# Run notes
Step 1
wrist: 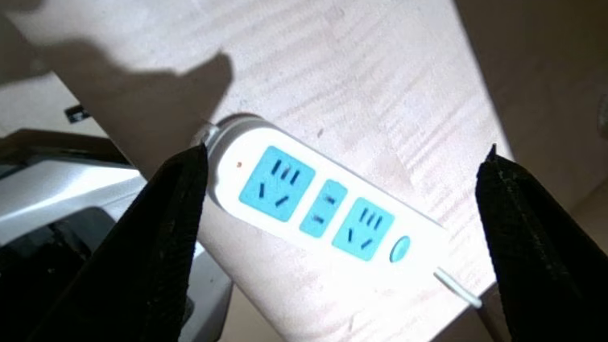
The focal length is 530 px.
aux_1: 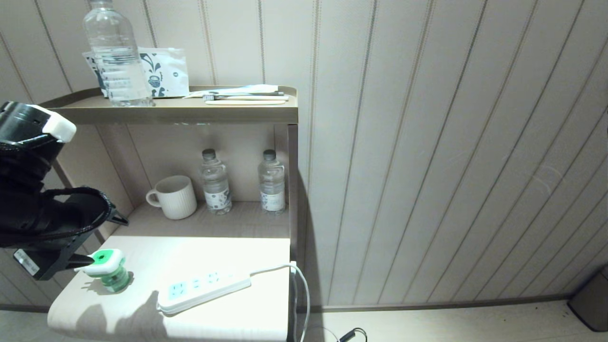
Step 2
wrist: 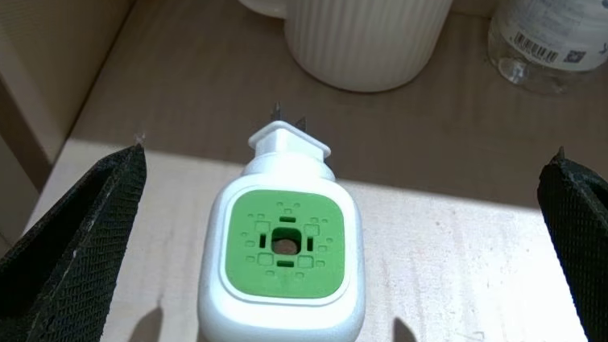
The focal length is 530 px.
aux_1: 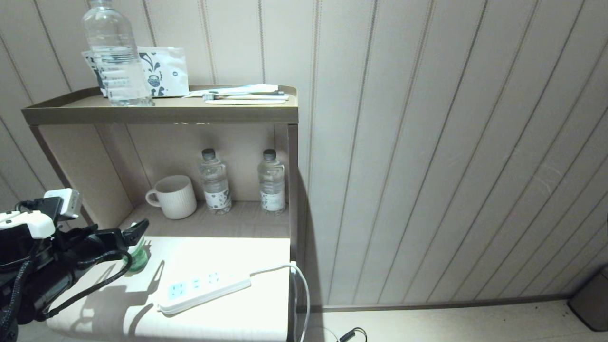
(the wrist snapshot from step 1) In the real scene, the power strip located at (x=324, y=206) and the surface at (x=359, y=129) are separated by 2.3 inches, point to point.
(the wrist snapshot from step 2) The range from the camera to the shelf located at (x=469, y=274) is 9.8 inches.
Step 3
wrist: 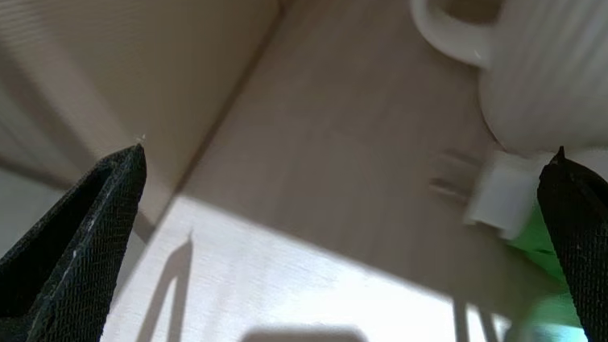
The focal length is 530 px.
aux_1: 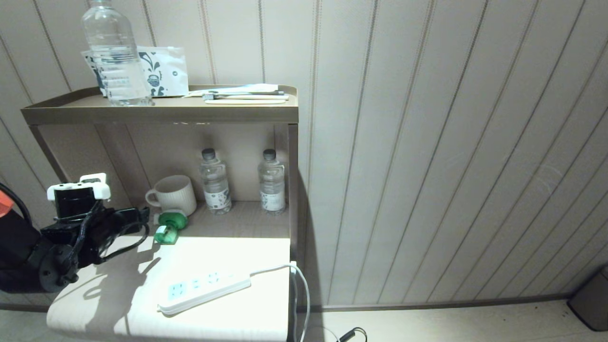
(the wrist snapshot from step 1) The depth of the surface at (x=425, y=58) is 13.0 inches.
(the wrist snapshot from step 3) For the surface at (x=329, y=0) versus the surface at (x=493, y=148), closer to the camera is the surface at (x=493, y=148).
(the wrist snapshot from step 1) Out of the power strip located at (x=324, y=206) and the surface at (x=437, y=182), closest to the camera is the power strip located at (x=324, y=206).
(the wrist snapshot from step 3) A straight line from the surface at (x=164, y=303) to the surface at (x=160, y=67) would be 3.5 inches long.
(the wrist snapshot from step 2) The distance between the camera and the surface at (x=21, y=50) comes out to 8.8 inches.
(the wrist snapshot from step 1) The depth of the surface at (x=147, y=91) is 10.4 inches.
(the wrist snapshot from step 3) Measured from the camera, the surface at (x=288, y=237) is 8.2 inches away.
